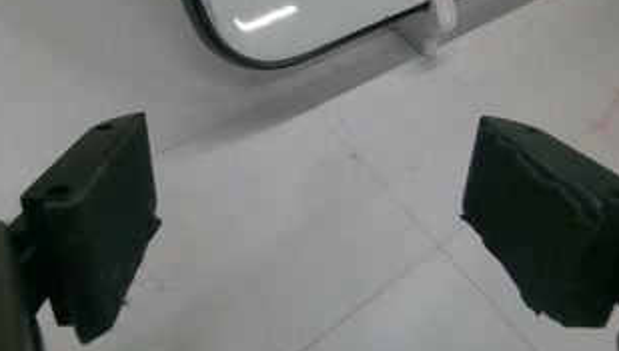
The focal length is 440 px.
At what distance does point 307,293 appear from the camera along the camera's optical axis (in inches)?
5.94

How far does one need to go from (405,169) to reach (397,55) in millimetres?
72

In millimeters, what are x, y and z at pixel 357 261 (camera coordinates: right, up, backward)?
(17, -32, -161)

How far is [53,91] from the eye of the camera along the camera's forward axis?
18.1 cm

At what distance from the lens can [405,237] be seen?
0.170 meters

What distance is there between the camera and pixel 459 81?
22.5 centimetres

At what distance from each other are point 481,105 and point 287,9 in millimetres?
109

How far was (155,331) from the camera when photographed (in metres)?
0.135

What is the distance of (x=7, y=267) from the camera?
0.061m

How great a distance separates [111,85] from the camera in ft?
0.616

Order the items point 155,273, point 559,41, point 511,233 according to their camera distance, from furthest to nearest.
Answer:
point 559,41, point 155,273, point 511,233

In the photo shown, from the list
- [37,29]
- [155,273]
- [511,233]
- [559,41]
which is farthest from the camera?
[559,41]

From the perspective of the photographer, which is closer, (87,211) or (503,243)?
(87,211)

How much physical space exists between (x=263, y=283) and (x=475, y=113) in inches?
5.25

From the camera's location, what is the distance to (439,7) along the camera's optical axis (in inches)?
8.18

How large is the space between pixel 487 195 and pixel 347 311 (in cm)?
7.0

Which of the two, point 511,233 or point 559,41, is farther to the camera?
point 559,41

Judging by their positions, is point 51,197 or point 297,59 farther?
point 297,59

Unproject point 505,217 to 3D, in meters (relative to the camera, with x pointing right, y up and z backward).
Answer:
(0.042, -0.009, -0.096)

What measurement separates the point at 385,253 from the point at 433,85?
99 mm

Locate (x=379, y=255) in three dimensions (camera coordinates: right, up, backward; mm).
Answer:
(26, -30, -164)

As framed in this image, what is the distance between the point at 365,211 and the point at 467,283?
46mm

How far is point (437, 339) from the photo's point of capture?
149 millimetres
